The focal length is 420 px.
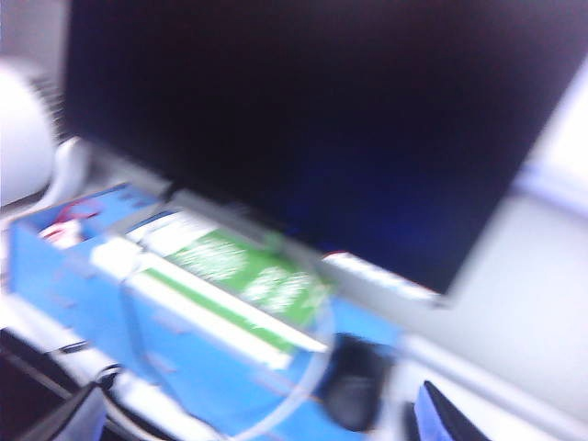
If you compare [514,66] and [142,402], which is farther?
[142,402]

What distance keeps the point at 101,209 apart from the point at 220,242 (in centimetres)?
17.1

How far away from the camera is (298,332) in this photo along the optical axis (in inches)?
18.55

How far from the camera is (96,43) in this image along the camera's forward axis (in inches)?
19.37

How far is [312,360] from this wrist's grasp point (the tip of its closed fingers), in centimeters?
37.2

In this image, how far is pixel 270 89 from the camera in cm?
43.7

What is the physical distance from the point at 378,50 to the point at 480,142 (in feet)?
0.416

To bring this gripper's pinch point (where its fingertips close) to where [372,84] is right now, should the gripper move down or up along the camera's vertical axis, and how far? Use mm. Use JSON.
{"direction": "up", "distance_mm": 167}

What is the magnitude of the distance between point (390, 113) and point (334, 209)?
0.383ft

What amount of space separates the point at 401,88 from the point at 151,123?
296 mm

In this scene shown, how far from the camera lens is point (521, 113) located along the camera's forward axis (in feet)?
1.206

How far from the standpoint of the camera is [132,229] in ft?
1.760

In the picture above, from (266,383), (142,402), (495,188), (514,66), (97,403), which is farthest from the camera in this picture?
(142,402)

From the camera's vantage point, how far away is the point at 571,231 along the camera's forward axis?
1.554 ft

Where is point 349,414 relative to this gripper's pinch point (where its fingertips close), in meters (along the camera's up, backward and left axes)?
(-0.153, -0.313, -0.058)

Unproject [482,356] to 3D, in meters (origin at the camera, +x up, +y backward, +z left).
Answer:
(-0.185, -0.563, -0.246)

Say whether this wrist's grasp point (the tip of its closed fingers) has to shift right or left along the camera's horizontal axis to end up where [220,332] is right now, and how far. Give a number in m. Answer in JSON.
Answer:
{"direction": "left", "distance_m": 0.076}

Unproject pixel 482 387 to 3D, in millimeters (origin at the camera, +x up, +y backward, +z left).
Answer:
(-225, -563, -246)

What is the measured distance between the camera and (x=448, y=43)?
0.368 meters

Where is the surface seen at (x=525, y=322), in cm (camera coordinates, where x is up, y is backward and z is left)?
(-13.0, -52.7, -28.3)

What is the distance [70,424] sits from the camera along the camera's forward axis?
0.257ft

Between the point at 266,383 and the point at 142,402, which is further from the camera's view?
the point at 142,402

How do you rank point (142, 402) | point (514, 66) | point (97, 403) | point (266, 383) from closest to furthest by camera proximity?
point (97, 403)
point (514, 66)
point (266, 383)
point (142, 402)

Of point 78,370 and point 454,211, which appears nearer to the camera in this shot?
point 454,211

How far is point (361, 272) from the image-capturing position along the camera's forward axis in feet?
1.549

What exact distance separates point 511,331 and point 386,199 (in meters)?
0.265

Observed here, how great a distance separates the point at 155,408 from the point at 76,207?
284 millimetres
